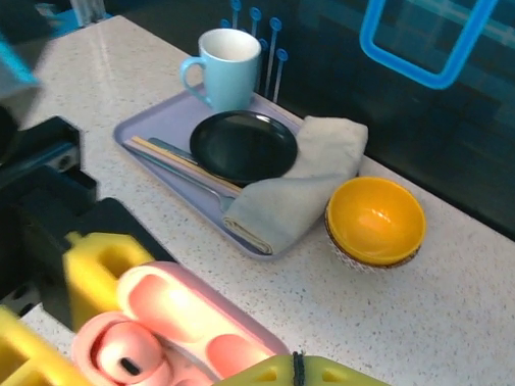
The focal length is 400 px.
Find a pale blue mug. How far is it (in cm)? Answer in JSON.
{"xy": [228, 51], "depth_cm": 57.5}
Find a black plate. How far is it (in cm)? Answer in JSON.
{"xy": [245, 147], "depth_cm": 56.3}
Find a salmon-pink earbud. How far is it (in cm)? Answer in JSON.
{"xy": [132, 357], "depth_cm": 10.6}
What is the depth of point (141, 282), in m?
0.114
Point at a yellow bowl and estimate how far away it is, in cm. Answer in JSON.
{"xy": [376, 219], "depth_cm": 48.8}
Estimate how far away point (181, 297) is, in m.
0.116
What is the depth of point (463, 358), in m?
0.444
